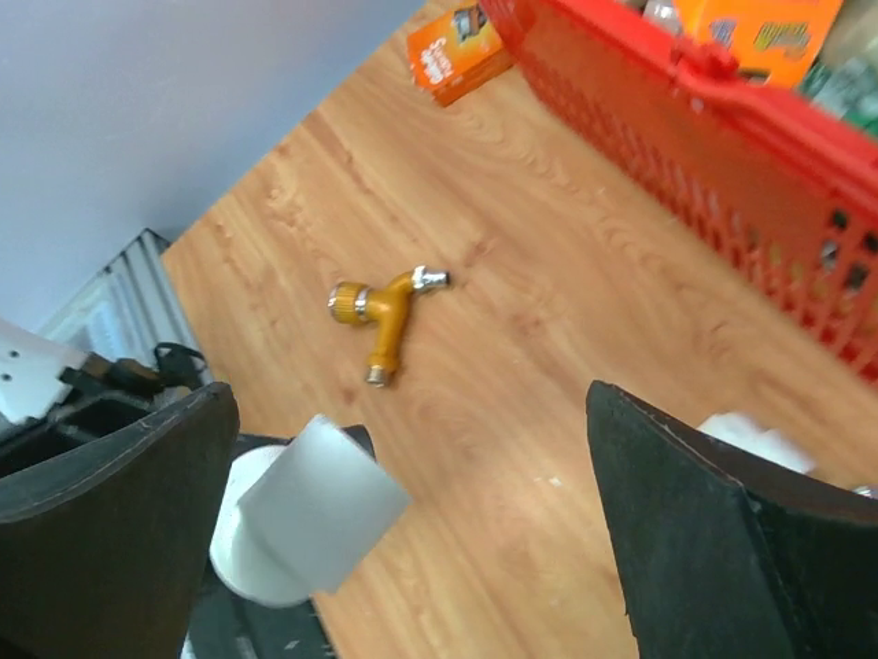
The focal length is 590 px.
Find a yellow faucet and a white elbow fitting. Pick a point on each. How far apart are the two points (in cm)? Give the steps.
Yellow faucet: pixel (386, 310), depth ≈ 51.4 cm
White elbow fitting: pixel (310, 508), depth ≈ 13.2 cm
Offset across the image ≈ 5.4 cm
Depth offset = 51.4 − 13.2 = 38.2 cm
Distance = √(offset across the image² + depth offset²) = √(5.4² + 38.2²) = 38.6 cm
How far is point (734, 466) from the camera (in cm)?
9.0
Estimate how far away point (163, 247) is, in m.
0.76
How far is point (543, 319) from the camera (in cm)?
47.1
